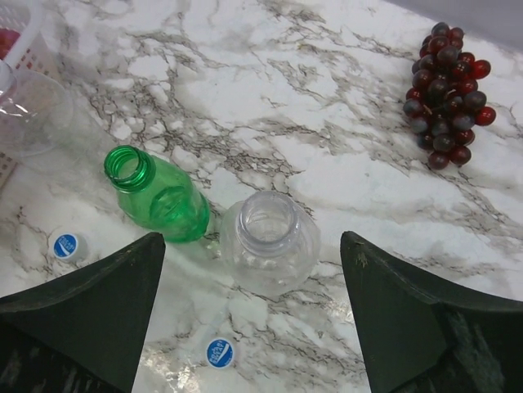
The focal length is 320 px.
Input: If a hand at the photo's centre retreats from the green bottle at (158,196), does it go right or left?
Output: right
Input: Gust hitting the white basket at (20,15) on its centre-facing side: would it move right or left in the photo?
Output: left
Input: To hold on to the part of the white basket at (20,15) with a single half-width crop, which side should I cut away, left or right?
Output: right
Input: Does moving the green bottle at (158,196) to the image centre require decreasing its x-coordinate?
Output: no
